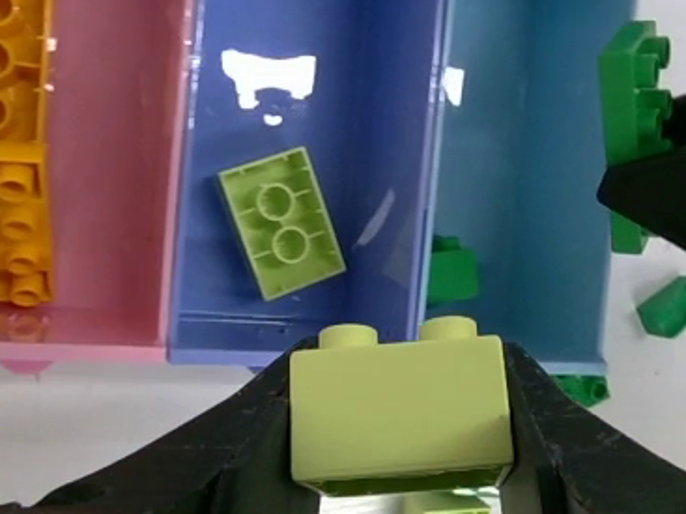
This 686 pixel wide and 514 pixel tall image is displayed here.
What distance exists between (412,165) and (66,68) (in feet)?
0.404

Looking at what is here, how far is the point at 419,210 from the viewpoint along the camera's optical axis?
0.758 ft

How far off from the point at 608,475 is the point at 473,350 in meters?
0.042

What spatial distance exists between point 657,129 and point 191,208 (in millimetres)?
163

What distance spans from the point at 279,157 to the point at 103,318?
0.079m

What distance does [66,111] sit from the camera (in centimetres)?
26.3

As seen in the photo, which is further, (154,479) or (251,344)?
(251,344)

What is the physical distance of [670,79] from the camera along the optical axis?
1.124 feet

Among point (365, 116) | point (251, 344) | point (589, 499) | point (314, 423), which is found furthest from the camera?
point (365, 116)

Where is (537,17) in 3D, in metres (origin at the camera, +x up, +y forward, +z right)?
(0.102, 0.306, 0.083)

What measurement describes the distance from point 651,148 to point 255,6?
156 mm

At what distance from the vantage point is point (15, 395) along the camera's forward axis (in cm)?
26.5

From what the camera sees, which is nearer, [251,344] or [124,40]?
[251,344]

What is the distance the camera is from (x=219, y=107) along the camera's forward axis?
0.910 ft

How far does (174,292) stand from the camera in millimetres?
209

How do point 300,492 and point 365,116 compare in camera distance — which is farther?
point 365,116

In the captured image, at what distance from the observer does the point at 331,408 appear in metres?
0.115

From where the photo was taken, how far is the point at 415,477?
0.114m

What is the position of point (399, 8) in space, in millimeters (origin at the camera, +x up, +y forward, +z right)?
(87, 259, 20)

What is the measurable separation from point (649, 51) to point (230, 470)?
17.0cm

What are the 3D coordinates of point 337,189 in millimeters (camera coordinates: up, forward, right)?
(26, 290, -2)

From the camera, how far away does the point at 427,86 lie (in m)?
0.231

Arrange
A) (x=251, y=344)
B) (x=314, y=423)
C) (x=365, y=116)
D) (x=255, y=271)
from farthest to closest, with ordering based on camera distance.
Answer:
(x=365, y=116) → (x=255, y=271) → (x=251, y=344) → (x=314, y=423)
